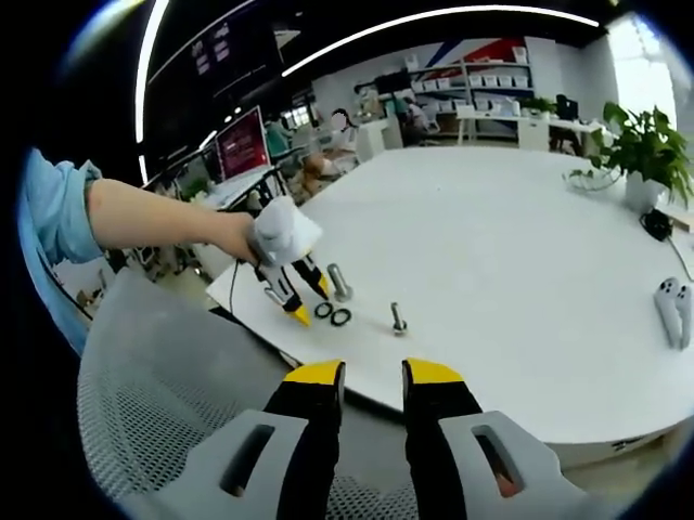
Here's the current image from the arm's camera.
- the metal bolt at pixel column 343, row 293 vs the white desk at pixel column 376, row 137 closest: The metal bolt
